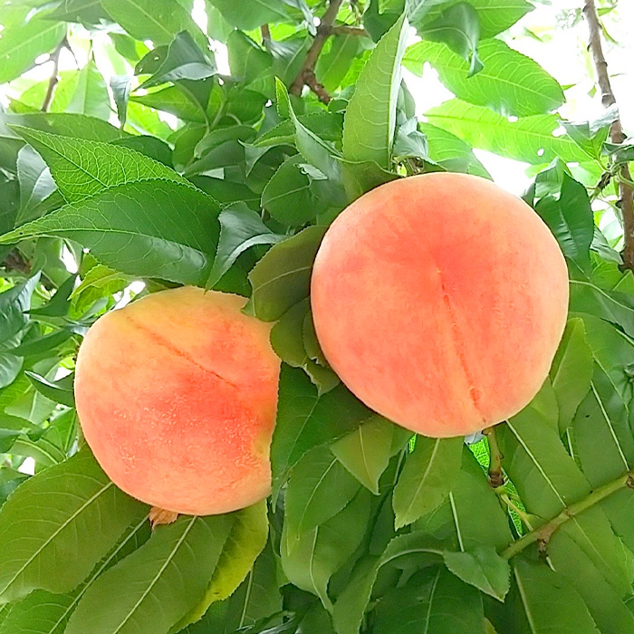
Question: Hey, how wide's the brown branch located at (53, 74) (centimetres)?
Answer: It's about 0.5 centimetres across.

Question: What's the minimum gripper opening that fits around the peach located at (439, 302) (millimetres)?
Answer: 80 millimetres wide.

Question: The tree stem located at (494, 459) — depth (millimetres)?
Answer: The tree stem located at (494, 459) sits about 481 millimetres away.

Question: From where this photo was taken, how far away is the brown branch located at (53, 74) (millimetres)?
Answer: 703 millimetres, roughly.

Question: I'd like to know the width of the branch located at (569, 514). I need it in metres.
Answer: Just about 0.004 metres.

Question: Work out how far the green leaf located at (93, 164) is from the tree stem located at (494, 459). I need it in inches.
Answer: Straight line: 7.4 inches.

